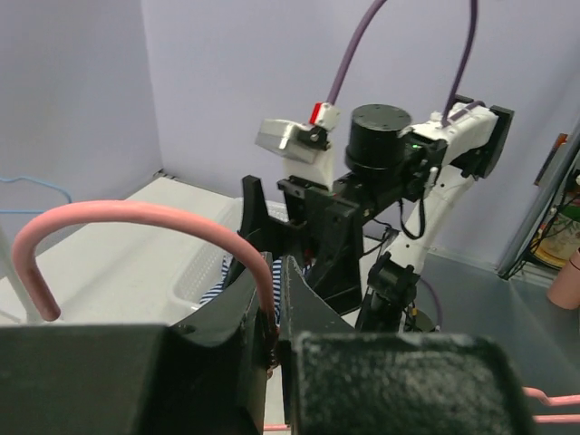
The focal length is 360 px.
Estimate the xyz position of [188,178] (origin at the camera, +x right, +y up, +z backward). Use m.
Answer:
(-0.323, 0.137, -1.152)

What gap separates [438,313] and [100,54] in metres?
0.965

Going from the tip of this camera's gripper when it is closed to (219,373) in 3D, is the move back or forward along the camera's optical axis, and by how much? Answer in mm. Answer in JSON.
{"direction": "back", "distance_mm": 101}

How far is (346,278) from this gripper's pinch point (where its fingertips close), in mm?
177

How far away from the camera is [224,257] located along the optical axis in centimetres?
74.8

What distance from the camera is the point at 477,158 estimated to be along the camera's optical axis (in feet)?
1.823

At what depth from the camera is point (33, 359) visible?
32 millimetres

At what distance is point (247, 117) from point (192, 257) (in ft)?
1.490

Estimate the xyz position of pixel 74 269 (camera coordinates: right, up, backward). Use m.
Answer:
(-0.463, -0.104, -0.766)

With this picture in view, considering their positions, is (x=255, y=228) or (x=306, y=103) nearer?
(x=255, y=228)

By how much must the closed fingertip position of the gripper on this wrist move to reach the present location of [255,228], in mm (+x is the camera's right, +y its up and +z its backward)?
(-29, 10, -214)

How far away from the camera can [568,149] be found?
2.256 ft

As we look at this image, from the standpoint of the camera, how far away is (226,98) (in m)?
0.950

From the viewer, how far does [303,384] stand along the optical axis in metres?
0.031

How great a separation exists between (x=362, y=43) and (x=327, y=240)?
2.062 feet

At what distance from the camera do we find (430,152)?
0.397 meters

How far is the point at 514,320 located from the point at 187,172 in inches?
38.05

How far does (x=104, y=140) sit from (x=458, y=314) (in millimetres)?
947

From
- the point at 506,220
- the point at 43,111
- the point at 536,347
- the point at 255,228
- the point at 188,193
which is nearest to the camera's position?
the point at 255,228

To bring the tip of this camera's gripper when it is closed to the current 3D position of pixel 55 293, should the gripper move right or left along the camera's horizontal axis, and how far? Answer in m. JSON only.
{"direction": "left", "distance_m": 0.464}

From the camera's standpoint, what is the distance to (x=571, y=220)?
2.818ft

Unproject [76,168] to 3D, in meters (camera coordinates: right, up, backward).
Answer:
(-0.518, 0.131, -0.865)

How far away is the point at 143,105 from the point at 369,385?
112.3cm

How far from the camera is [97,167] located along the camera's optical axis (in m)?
0.923

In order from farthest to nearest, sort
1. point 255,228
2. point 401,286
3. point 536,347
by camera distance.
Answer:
point 536,347, point 401,286, point 255,228

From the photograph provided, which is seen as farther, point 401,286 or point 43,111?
point 43,111

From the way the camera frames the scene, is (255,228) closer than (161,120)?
Yes
